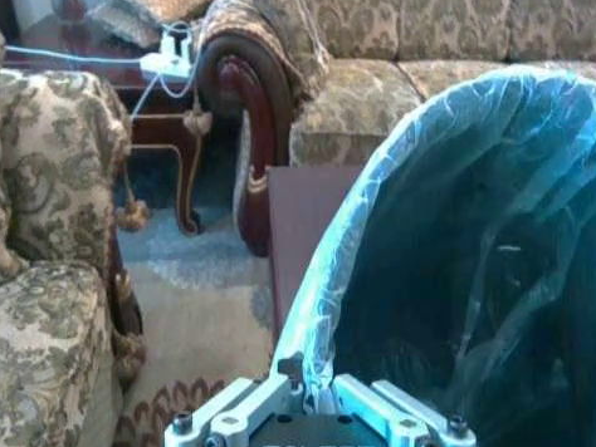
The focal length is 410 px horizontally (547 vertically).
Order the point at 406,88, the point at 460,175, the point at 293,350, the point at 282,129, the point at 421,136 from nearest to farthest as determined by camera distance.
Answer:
the point at 293,350
the point at 421,136
the point at 460,175
the point at 282,129
the point at 406,88

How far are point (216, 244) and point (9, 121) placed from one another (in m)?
0.892

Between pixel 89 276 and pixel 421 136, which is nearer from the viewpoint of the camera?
pixel 421 136

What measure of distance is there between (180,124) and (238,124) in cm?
20.7

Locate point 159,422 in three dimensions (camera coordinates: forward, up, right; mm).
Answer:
(1106, -412, -385)

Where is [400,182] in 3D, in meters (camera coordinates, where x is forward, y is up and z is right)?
(0.210, 0.016, 0.052)

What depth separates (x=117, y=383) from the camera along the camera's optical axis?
1026 millimetres

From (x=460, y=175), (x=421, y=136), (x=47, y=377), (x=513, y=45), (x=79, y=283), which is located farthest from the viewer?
(x=513, y=45)

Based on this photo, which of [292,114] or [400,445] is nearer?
[400,445]

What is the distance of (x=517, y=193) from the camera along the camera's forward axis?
25.3cm

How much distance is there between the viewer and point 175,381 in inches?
47.36

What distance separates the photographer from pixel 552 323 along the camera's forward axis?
271mm

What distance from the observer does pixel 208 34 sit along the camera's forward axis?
4.268 feet

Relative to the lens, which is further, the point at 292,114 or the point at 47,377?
the point at 292,114

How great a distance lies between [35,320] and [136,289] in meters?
0.741

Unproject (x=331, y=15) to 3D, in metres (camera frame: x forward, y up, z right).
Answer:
(1.810, 0.687, 0.144)

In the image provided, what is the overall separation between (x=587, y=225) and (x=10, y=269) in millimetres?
916

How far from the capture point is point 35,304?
0.744 m

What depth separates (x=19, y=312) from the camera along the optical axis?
726 millimetres

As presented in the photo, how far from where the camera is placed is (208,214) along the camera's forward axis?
1.757m

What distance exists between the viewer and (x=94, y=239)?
2.890 feet

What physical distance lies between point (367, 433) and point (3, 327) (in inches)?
31.14

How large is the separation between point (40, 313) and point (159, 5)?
112.0 centimetres
